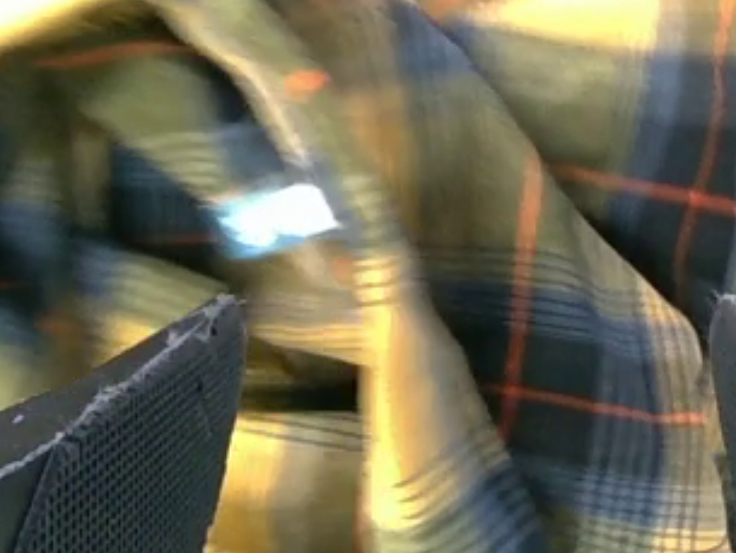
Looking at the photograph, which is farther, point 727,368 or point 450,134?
point 450,134

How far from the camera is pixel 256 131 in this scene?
0.202 m

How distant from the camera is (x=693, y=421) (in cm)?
22.0

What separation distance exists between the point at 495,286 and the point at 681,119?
0.071m

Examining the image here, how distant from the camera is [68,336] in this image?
0.744 feet

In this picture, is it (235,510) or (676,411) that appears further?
(235,510)

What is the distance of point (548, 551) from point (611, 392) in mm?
39

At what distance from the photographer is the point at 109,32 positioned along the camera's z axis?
0.652 feet

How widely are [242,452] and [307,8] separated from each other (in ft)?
0.368

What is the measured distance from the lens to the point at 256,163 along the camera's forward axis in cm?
20.4

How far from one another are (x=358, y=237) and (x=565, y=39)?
0.108 meters

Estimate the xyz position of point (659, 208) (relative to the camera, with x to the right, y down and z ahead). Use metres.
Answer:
(0.078, -0.018, 0.246)

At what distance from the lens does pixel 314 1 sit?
22.7cm

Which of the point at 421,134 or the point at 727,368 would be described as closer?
the point at 727,368

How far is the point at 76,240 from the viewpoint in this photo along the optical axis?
8.82 inches

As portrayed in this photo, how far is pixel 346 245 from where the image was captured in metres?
0.197

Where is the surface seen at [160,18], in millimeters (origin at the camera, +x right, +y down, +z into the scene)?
(-41, -52, 194)

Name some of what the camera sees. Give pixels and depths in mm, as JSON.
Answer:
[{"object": "shirt", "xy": [691, 158], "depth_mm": 243}]
